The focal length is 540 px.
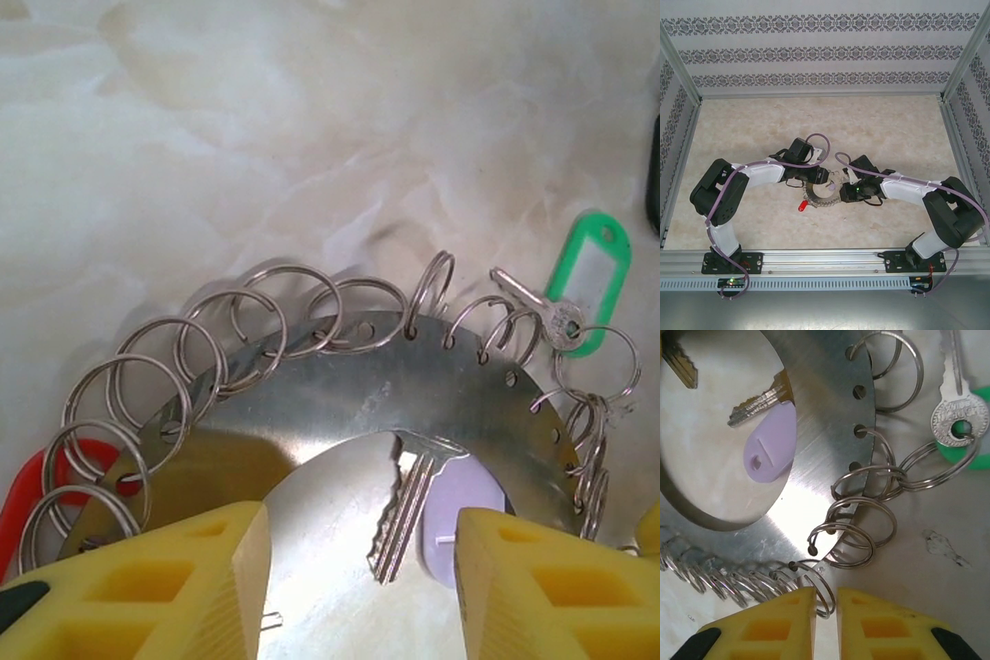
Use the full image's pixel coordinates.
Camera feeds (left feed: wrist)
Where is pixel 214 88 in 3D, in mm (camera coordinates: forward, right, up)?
(118, -25, 52)

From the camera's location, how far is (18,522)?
0.319 feet

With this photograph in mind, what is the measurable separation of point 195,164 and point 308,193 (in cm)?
2.6

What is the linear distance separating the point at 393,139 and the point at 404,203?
0.054 feet

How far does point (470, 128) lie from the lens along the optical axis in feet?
0.484

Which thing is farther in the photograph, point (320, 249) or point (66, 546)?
point (320, 249)

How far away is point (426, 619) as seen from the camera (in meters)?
0.132

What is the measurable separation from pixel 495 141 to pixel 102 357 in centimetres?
11.7

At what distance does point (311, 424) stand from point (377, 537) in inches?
1.29

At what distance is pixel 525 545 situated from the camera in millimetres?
75

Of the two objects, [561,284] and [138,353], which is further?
[561,284]

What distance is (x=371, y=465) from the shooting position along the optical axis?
128 mm

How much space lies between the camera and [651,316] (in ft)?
0.575

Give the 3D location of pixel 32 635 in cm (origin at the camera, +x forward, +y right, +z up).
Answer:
(5.7, -3.1, -3.2)

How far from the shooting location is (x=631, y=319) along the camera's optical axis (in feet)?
0.561

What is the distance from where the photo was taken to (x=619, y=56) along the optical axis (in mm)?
177

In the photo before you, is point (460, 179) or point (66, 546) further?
point (460, 179)
